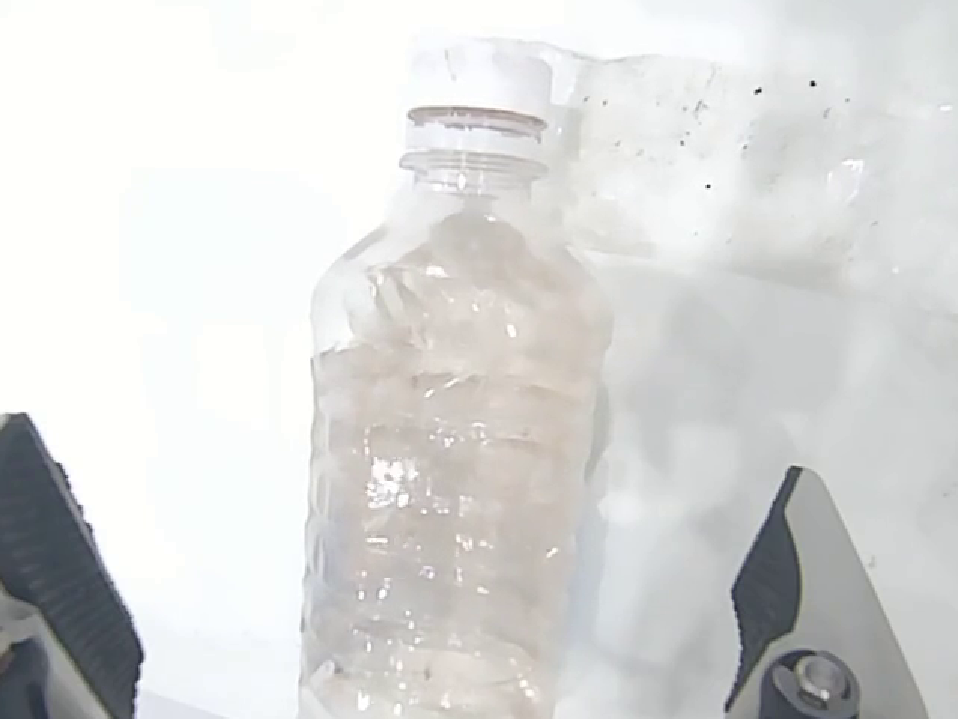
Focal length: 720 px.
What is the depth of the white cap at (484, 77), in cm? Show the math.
Physical span ≈ 2.8 cm
Edges: (412, 70), (551, 84)
Span in pixels = √((551 - 412)² + (84 - 70)²) = 140 px
Depth = focal length × physical span / span in pixels = 720 × 2.8 / 140 = 14.4 cm
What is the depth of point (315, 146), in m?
0.19
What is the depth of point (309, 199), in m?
0.19
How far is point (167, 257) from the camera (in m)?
0.21
